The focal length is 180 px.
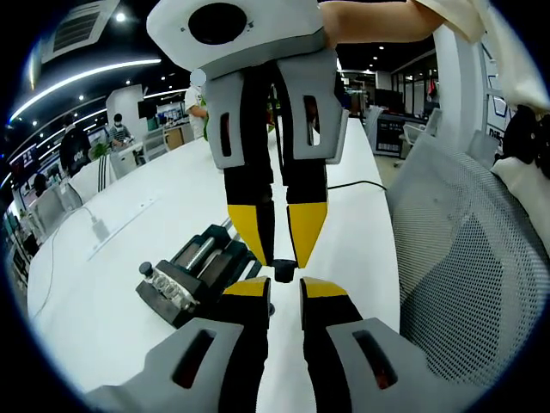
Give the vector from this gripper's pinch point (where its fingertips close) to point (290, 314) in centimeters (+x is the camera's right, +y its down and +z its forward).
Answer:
(0.5, 6.5, 5.7)

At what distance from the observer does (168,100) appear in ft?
14.154

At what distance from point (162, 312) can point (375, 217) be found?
1.141 ft

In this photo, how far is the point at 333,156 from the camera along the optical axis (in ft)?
0.285

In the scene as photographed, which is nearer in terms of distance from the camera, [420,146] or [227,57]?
[227,57]

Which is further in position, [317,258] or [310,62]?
[317,258]

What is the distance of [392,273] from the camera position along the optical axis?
19.7 centimetres

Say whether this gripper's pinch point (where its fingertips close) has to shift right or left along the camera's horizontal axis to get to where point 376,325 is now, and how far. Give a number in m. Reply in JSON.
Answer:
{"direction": "right", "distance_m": 0.033}

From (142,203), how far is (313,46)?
22.69 inches

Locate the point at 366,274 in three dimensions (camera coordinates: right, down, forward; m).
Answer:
(0.109, 0.095, 0.204)

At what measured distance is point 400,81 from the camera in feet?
11.286

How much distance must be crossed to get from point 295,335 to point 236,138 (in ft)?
0.608

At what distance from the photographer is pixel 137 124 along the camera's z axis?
3151 millimetres

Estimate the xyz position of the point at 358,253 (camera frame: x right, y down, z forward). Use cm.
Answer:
(11.0, 7.4, 23.7)

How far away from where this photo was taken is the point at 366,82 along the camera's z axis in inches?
172.71

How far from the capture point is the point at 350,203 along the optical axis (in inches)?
13.66

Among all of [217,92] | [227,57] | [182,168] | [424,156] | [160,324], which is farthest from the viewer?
[182,168]

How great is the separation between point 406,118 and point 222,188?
8.939 feet

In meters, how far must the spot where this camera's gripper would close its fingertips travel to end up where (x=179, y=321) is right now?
0.120

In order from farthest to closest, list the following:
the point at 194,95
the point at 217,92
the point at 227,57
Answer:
the point at 194,95
the point at 217,92
the point at 227,57

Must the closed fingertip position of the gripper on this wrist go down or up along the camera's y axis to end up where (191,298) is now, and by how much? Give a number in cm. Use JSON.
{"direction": "down", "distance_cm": 4.2}

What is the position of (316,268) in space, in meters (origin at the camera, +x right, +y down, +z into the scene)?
(0.046, 0.087, 0.225)

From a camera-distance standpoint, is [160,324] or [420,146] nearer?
[160,324]

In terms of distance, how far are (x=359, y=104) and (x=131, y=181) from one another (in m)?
5.293

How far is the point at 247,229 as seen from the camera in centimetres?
11.1

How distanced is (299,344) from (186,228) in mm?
286

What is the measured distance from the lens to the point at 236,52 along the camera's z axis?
2.50 inches
